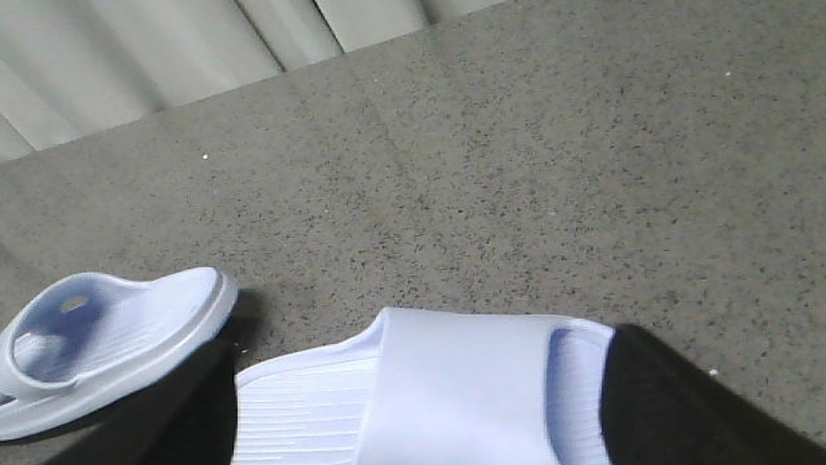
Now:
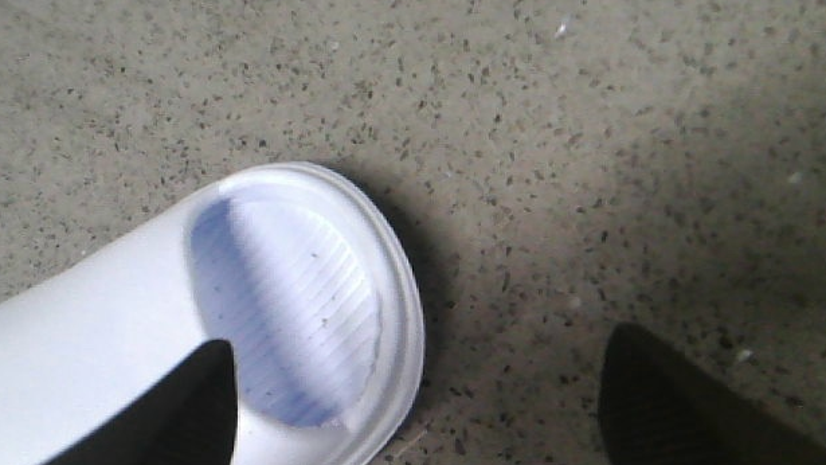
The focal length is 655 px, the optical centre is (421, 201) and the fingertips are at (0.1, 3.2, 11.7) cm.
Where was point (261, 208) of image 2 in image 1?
[586, 346]
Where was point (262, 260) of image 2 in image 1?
[574, 372]
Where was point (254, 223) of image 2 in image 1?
[579, 352]
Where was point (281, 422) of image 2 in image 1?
out of view
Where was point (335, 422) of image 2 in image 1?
out of view
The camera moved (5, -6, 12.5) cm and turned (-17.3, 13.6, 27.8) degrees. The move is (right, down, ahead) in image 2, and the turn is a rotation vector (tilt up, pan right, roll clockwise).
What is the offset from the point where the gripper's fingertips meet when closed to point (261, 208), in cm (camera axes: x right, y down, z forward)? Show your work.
Same point in image 1: (586, 346)
Lens distortion: small
Without the rotation = (586, 346) rotated by (17.3, -13.6, -27.8) degrees = (431, 98)
Parallax in x = 431 - 261 = 170 px
Pixels from centre = 431 - 421 = 10 px
Depth = (focal length * move right - pixels from centre * move ahead) / parallax = (655 * 5 - 10 * 12.5) / 170 = (3275 - 125) / 170 = 3150 / 170 = 18.5 cm
Right of the camera = (x - centre x) * depth / focal length = (261 - 421) * 18.5 / 655 = -4.5 cm
Down from the camera = (y - centre y) * depth / focal length = (208 - 201) * 18.5 / 655 = 0.2 cm
Offset = (right, down, depth) - fingertips = (-4.5, 0.2, 18.5) - (0.1, 3.2, 11.7) = (-4.6, -3.0, 6.8) cm
Is that point where the fingertips would close? no
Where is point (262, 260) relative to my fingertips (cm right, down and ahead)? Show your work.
Same point in image 1: (574, 372)
Lens distortion: small
Without the rotation = (574, 372) rotated by (17.3, -13.6, -27.8) degrees = (431, 125)
Parallax in x = 431 - 262 = 169 px
Pixels from centre = 431 - 421 = 10 px
Depth = (focal length * move right - pixels from centre * move ahead) / parallax = (655 * 5 - 10 * 12.5) / 169 = (3275 - 125) / 169 = 3150 / 169 = 18.6 cm
Right of the camera = (x - centre x) * depth / focal length = (262 - 421) * 18.6 / 655 = -4.5 cm
Down from the camera = (y - centre y) * depth / focal length = (260 - 201) * 18.6 / 655 = 1.7 cm
Offset = (right, down, depth) - fingertips = (-4.5, 1.7, 18.6) - (0.1, 3.2, 11.7) = (-4.6, -1.5, 6.9) cm
Is that point where the fingertips would close? no
